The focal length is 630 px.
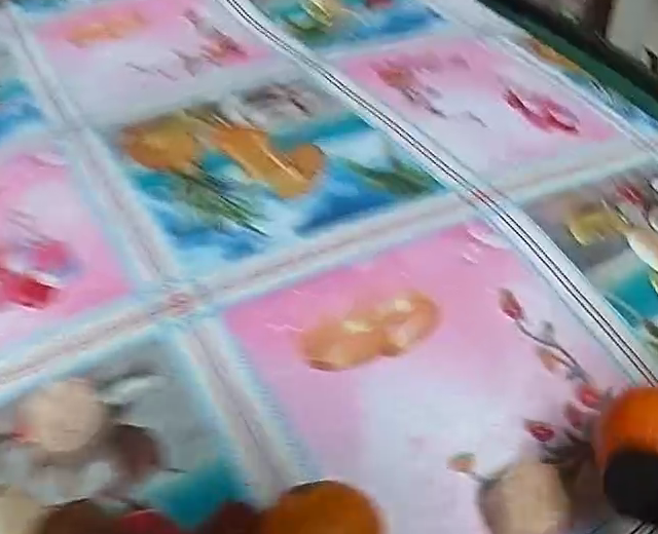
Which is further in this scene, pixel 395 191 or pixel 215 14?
pixel 215 14

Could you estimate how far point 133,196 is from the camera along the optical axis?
0.850ft

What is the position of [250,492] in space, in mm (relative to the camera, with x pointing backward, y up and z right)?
(-168, -63, -21)

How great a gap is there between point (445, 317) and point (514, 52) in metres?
0.253

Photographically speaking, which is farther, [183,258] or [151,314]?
[183,258]

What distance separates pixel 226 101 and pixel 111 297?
0.146 metres

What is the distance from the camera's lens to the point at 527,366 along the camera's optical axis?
0.210 m

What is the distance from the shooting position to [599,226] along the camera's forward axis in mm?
270

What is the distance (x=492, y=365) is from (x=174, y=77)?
237 millimetres

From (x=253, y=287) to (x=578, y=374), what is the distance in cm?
12.0

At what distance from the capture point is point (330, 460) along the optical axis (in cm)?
17.7

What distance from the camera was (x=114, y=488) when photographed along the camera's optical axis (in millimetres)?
164

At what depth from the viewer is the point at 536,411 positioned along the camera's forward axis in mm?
197

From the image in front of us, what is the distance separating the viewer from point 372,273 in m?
0.234

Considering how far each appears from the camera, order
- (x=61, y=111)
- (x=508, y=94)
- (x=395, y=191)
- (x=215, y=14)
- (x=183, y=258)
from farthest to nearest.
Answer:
(x=215, y=14), (x=508, y=94), (x=61, y=111), (x=395, y=191), (x=183, y=258)

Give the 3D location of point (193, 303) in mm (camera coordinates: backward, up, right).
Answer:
(-216, -12, -47)

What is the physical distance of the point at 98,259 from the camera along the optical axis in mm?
231

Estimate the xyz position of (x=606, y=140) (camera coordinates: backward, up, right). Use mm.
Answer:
(-328, 76, 157)

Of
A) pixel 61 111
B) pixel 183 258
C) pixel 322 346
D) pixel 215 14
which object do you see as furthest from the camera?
pixel 215 14

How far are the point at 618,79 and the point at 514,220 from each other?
0.213 metres

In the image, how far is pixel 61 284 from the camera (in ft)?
0.723

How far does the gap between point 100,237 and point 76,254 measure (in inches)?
0.47

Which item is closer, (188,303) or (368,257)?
(188,303)
